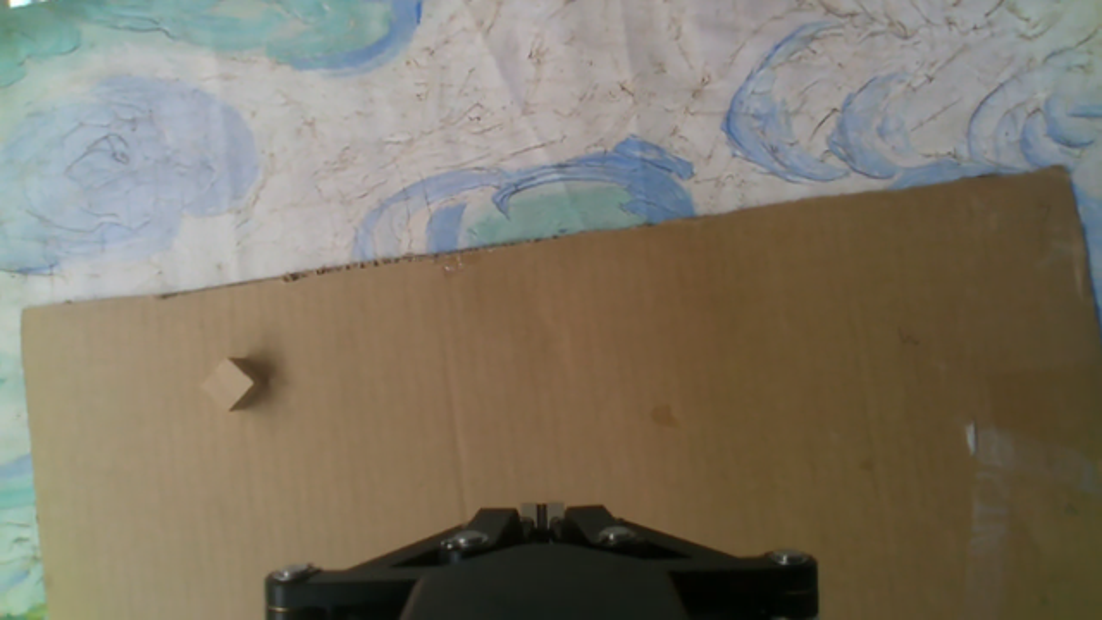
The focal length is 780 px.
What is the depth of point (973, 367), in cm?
41.9
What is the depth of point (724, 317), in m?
0.421
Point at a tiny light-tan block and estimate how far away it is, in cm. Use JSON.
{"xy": [231, 384], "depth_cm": 39.9}
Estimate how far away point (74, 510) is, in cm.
41.7
